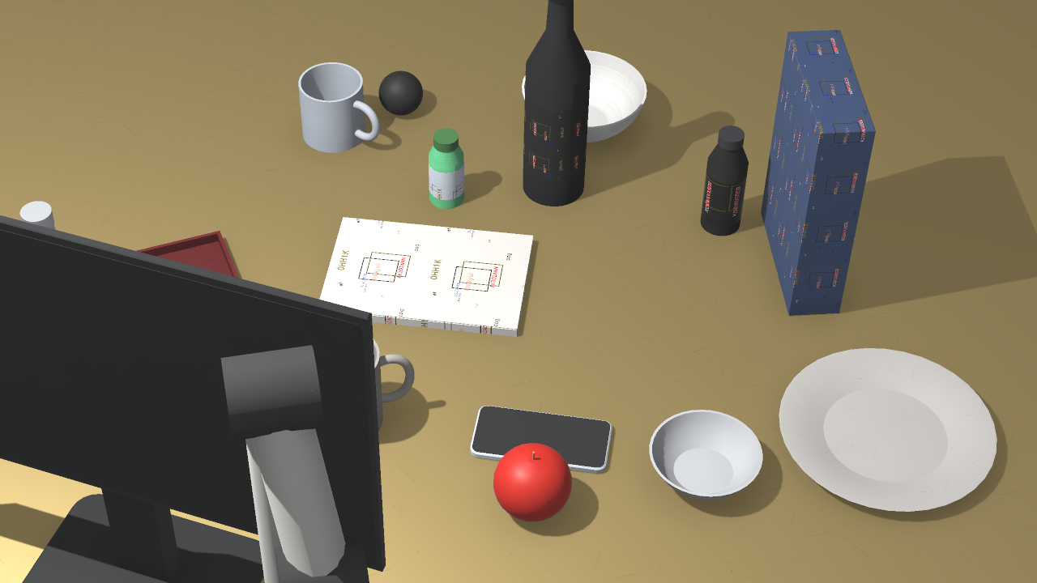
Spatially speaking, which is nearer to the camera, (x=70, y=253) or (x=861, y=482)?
(x=70, y=253)

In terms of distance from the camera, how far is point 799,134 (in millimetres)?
2010

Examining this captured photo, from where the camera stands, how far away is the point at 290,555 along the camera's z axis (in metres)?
1.39

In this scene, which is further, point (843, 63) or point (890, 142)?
point (890, 142)

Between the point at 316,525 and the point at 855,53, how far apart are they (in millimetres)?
1342

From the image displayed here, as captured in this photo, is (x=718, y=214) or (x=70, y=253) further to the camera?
(x=718, y=214)

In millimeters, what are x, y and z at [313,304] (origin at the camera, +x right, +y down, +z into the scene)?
(-162, 10, 1437)

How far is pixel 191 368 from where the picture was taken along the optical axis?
1.54m

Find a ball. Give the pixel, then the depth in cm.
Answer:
[400, 92], 231.3 cm

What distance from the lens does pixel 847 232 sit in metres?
2.02

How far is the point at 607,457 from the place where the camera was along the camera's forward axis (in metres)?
1.94

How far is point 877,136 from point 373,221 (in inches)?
26.03

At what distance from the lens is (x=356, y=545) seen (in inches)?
55.47

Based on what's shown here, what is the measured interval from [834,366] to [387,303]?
511 mm

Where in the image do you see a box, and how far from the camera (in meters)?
[816, 171], 1.952 meters

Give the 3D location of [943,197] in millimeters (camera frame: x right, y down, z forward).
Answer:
(526, -117, 2259)

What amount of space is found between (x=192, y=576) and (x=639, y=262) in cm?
66.4

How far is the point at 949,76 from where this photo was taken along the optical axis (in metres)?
2.43

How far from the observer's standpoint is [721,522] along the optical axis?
189.1 centimetres
